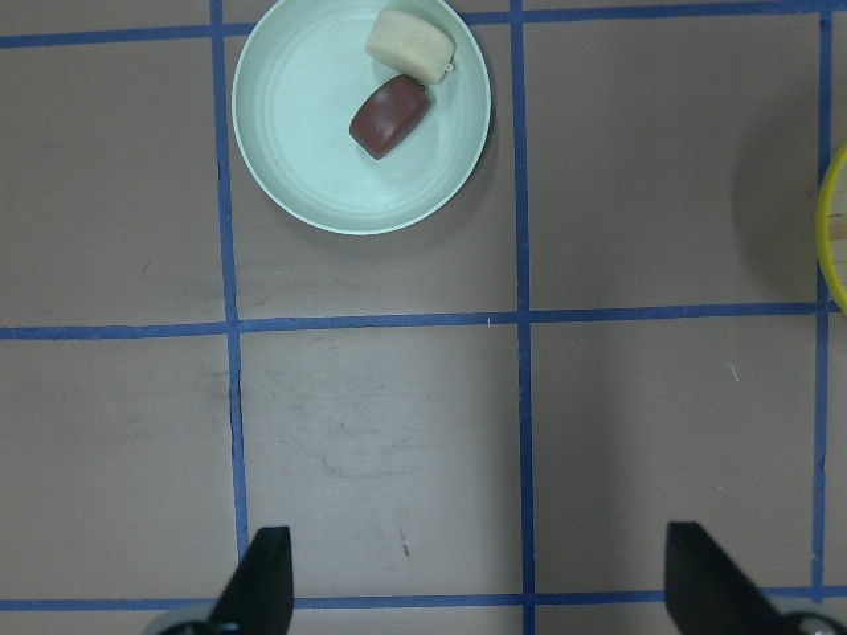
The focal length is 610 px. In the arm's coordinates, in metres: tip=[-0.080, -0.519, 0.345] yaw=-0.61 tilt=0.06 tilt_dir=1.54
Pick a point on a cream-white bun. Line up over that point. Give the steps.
Cream-white bun: pixel (412, 44)
Spot straight below the gripper: (456, 366)
Error right in the picture ≈ -0.033 m
Error up in the picture ≈ 0.251 m
Picture right, in the arm's axes = (cos(yaw), sin(yaw)) = (cos(-0.61), sin(-0.61)) = (0.820, -0.573)
Picture up, in the arm's axes = (-sin(yaw), cos(yaw)) = (0.573, 0.820)
Move = error right * picture right + error up * picture up = -0.033 * (0.820, -0.573) + 0.251 * (0.573, 0.820) = (0.117, 0.225) m
Goal = tip + move = (-0.080, -0.519) + (0.117, 0.225) = (0.037, -0.294) m
Length of the move = sqrt(0.117^2 + 0.225^2) = 0.254 m
Lined up already (within 0.02 m)? 0.254 >= 0.02, so no
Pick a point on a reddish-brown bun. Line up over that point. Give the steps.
Reddish-brown bun: pixel (391, 118)
Spot straight below the gripper: (456, 366)
Error right in the picture ≈ -0.049 m
Error up in the picture ≈ 0.193 m
Picture right, in the arm's axes = (cos(yaw), sin(yaw)) = (cos(-0.61), sin(-0.61)) = (0.820, -0.573)
Picture up, in the arm's axes = (-sin(yaw), cos(yaw)) = (0.573, 0.820)
Move = error right * picture right + error up * picture up = -0.049 * (0.820, -0.573) + 0.193 * (0.573, 0.820) = (0.070, 0.186) m
Goal = tip + move = (-0.080, -0.519) + (0.070, 0.186) = (-0.010, -0.333) m
Length of the move = sqrt(0.070^2 + 0.186^2) = 0.199 m
Lined up already (within 0.02 m)? 0.199 >= 0.02, so no
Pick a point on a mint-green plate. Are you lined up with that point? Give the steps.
Mint-green plate: pixel (306, 147)
Spot straight below the gripper: (456, 366)
Error right in the picture ≈ -0.121 m
Error up in the picture ≈ 0.180 m
Picture right, in the arm's axes = (cos(yaw), sin(yaw)) = (cos(-0.61), sin(-0.61)) = (0.820, -0.573)
Picture up, in the arm's axes = (-sin(yaw), cos(yaw)) = (0.573, 0.820)
Move = error right * picture right + error up * picture up = -0.121 * (0.820, -0.573) + 0.180 * (0.573, 0.820) = (0.004, 0.217) m
Goal = tip + move = (-0.080, -0.519) + (0.004, 0.217) = (-0.076, -0.302) m
Length of the move = sqrt(0.004^2 + 0.217^2) = 0.217 m
Lined up (within 0.02 m)? 0.217 >= 0.02, so no
